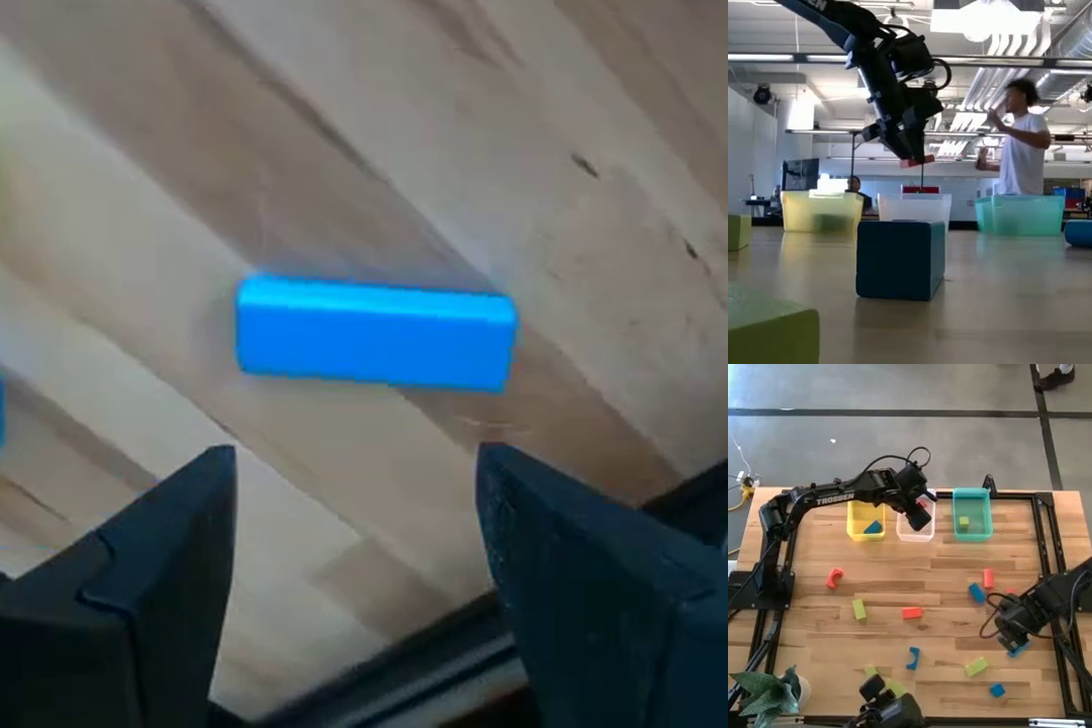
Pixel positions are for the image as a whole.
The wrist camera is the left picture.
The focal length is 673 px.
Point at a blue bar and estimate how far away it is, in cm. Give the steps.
Position in the image: (376, 328)
Endpoints: (235, 322), (514, 344)
Span in pixels = √((514 − 235)² + (344 − 322)²) = 280 px
Real span ≈ 7.7 cm
Distance from the camera = focal length × real span ÷ span in pixels = 673 × 7.7 ÷ 280 = 18.5 cm
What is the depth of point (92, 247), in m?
0.202
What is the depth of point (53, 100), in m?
0.179
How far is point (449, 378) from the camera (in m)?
0.190
